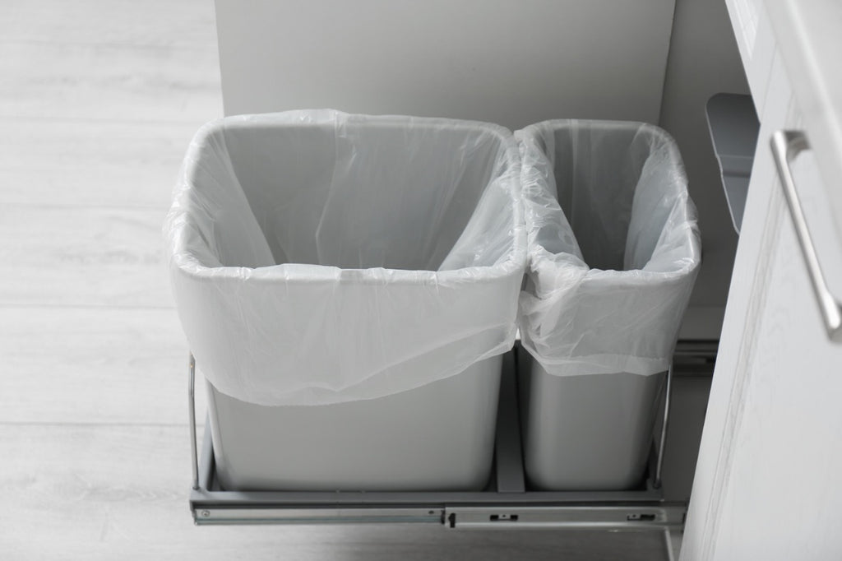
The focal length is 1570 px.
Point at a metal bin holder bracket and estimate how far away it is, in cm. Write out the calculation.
Pixel: (458, 506)
Opposite edges: (193, 506), (660, 472)
Span in the image = sqrt((660 - 193)^2 + (506 - 472)^2) = 468 px
True span ≈ 43.7 cm
Distance from the camera = focal length * true span / span in the image = 1570 * 43.7 / 468 = 146.6 cm
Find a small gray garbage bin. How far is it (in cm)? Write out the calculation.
Pixel: (599, 294)
Opposite edges: (586, 487), (614, 123)
Span in the image = sqrt((614 - 586)^2 + (487 - 123)^2) = 365 px
True span ≈ 33.5 cm
Distance from the camera = focal length * true span / span in the image = 1570 * 33.5 / 365 = 144.1 cm
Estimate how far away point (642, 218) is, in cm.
151.4
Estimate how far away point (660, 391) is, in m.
1.46
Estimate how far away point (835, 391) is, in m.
1.01
